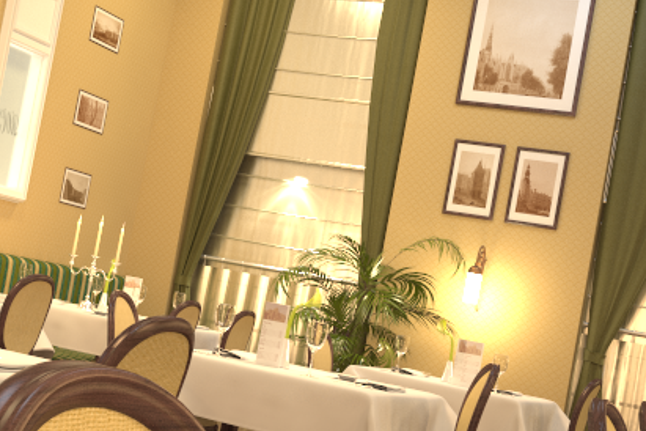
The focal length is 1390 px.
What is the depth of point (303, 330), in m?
6.105
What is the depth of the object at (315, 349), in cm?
577.2
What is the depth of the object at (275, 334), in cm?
608.4
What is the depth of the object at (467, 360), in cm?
834.4
